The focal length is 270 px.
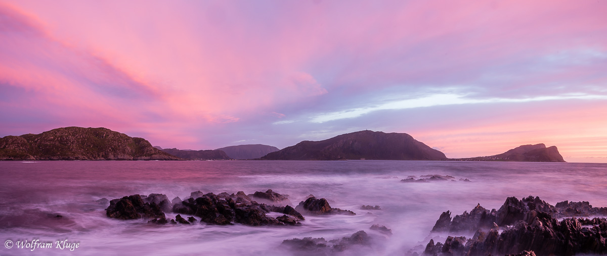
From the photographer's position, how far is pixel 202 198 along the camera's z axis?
16.1m

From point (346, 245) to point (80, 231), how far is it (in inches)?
487

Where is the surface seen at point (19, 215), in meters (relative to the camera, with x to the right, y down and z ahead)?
(-15.60, 4.84, 15.02)

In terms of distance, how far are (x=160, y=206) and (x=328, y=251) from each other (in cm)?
1211

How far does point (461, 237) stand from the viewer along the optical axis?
9227 mm

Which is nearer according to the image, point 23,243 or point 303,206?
point 23,243

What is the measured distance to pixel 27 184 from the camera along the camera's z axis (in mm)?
29797

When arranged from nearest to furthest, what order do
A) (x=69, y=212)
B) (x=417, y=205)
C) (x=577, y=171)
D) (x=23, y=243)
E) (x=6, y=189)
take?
(x=23, y=243)
(x=69, y=212)
(x=417, y=205)
(x=6, y=189)
(x=577, y=171)

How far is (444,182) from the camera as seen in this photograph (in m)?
36.7

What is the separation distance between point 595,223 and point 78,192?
33.3 meters

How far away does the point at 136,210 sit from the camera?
15086 mm

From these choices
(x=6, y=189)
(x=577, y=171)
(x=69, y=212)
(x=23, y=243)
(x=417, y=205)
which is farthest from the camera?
(x=577, y=171)

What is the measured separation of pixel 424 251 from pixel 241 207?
976 centimetres

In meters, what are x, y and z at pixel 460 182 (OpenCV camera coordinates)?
(21.10, 7.34, 36.66)

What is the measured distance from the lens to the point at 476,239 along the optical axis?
8586 mm

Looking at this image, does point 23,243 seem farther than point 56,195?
No

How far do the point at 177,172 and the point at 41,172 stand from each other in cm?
2223

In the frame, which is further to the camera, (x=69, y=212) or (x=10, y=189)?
(x=10, y=189)

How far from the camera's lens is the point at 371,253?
10.2 m

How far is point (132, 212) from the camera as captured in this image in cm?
1478

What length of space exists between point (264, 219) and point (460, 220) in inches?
359

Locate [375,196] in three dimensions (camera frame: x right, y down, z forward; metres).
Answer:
(7.01, 6.69, 26.55)

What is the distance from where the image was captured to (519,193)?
93.5ft
